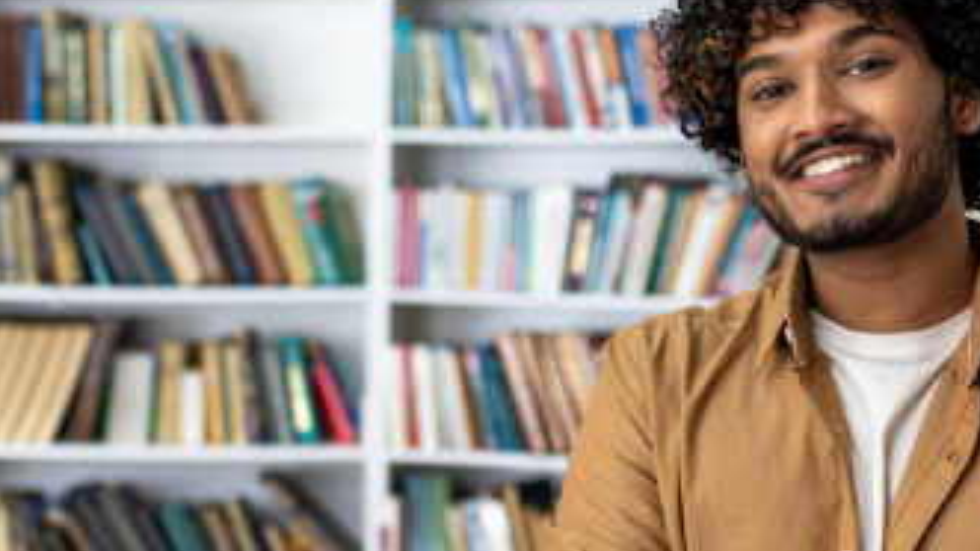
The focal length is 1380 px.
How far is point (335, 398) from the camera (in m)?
3.04
